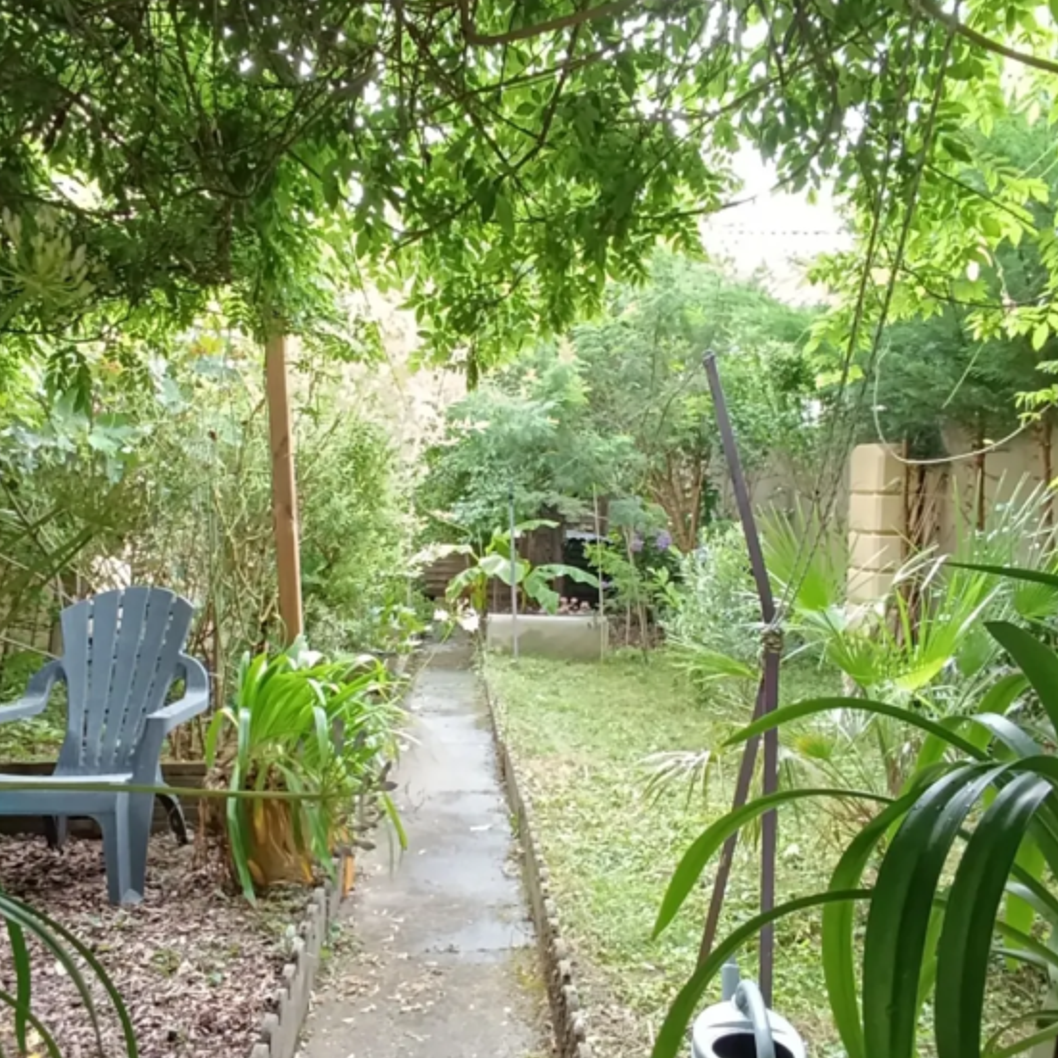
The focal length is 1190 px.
how far away is the metal pole at column 769, row 663 from the camera in this shot 182 cm
how far away is the green leaf at column 907, row 939 from the camera in this shot 92 cm
how far away is the palm plant at column 895, row 634 from the camera in this shot 283 cm
how far away is pixel column 459, row 175 from the camera in this shot 203 cm
how far away is pixel column 123, row 665 from the camera in this shot 352 cm
how far away is pixel column 1057, row 920 from the camera in this shot 102 cm
Quick check: how far is the palm plant at column 895, row 634 from the metal pole at column 769, row 663? 115 cm
please estimate depth for pixel column 91, row 630 354 cm
